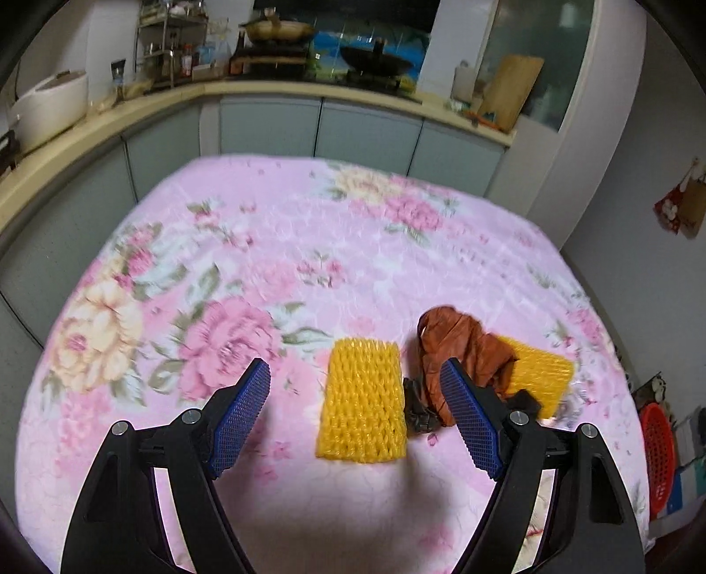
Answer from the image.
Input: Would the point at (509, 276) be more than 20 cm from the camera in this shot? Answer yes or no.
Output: Yes.
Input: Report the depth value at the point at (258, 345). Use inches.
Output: The point at (258, 345) sits about 6.8 in away.
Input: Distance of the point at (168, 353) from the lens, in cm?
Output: 15.3 cm, roughly.
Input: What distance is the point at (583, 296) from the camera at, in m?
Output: About 0.316 m from the camera.
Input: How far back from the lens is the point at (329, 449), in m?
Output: It's 0.127 m away.
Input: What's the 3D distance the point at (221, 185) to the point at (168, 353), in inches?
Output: Straight line: 8.8 in.
